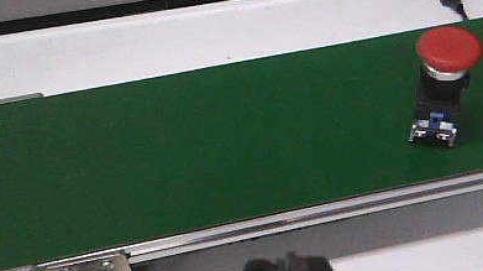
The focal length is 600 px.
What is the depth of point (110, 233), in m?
0.38
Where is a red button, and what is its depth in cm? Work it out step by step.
Pixel: (449, 50)
Opposite edges: (416, 49), (481, 49)
Size in pixels = 481 - 416 = 65 px
True size ≈ 3.9 cm
Depth = focal length × true size / size in pixels = 600 × 3.9 / 65 = 36.0 cm
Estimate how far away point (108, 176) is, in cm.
41.2
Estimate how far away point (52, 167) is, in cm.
41.9
